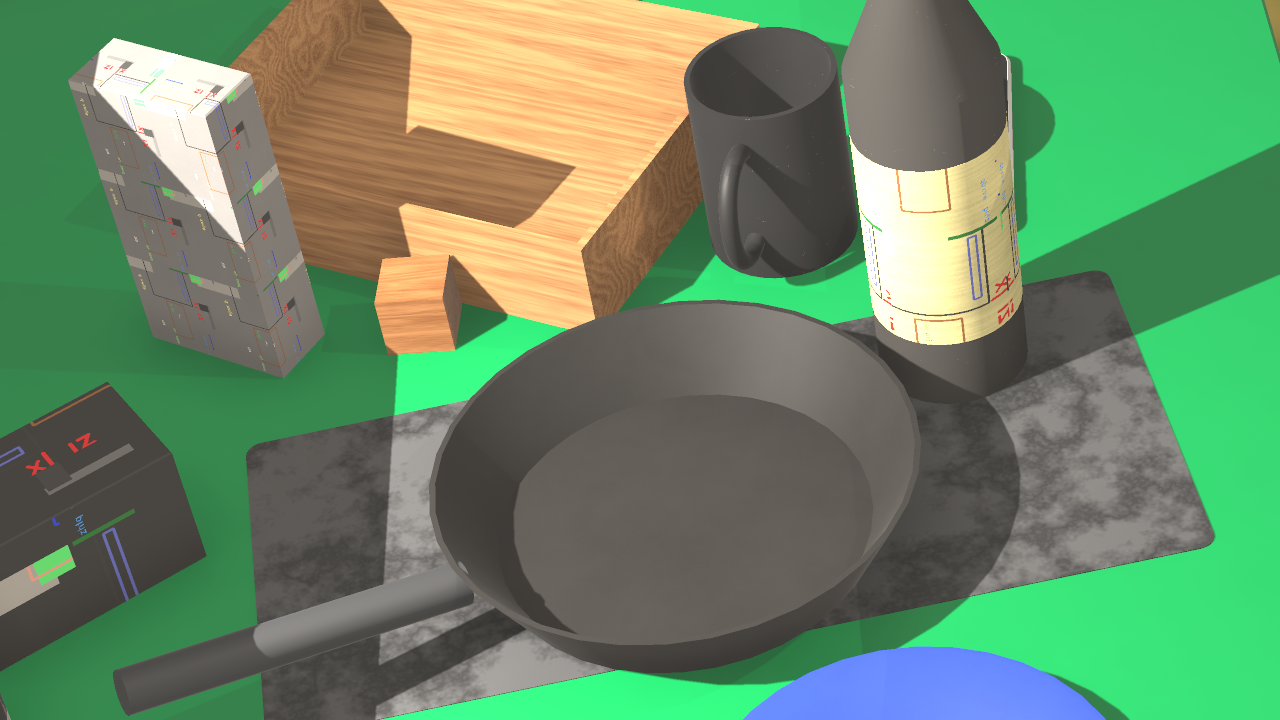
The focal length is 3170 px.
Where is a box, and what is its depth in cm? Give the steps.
Location: (199, 205)
Endpoints: (149, 47), (256, 369)
Size in the image = sqrt((256 - 149)**2 + (369 - 47)**2) = 339 px
Real size ~ 18.6 cm
Depth = focal length * real size / size in the image = 3170 * 18.6 / 339 = 173.9 cm
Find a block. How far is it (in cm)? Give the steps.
Location: (418, 304)
Endpoints: (414, 256), (421, 352)
Size in the image = sqrt((421 - 414)**2 + (352 - 256)**2) = 96 px
Real size ~ 5.1 cm
Depth = focal length * real size / size in the image = 3170 * 5.1 / 96 = 168.4 cm
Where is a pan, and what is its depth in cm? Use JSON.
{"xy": [634, 499], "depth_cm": 157.5}
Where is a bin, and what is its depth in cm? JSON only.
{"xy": [487, 140], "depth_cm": 181.8}
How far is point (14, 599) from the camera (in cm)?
153.8
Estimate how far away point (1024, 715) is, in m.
1.42
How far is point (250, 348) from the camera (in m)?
1.69
